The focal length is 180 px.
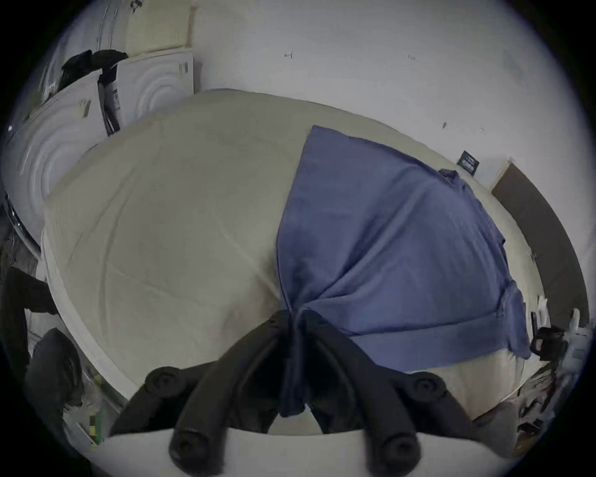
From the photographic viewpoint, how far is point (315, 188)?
240 millimetres

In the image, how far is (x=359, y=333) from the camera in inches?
5.29

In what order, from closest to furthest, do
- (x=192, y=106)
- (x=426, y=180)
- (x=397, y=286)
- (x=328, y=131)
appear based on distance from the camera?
(x=397, y=286)
(x=426, y=180)
(x=328, y=131)
(x=192, y=106)

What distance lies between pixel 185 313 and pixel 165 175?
22.6 cm

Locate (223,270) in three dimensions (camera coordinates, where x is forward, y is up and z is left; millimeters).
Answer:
(155, -29, 71)

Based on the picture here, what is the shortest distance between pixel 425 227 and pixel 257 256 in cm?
24.9

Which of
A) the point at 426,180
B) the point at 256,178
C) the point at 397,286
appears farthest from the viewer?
the point at 426,180

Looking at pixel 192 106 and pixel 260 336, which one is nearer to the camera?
pixel 260 336

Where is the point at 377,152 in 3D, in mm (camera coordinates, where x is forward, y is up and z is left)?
(341, 194, -179)

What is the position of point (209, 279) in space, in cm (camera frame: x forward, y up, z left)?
(14.7, -3.8, 8.2)

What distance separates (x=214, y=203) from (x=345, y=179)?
0.195 meters

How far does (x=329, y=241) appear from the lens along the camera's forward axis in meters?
0.188

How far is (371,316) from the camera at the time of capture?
0.472 ft

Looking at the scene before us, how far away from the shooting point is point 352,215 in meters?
0.216

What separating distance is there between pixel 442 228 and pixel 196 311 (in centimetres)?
36.5

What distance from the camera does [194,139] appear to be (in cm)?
30.1

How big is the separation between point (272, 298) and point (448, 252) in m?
0.265

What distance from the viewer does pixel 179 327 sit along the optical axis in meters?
0.117

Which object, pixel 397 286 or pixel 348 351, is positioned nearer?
pixel 348 351

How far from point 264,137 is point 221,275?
303 mm

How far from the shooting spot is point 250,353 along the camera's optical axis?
65 mm

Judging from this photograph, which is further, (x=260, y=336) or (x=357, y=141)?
(x=357, y=141)

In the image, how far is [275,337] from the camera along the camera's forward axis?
78mm
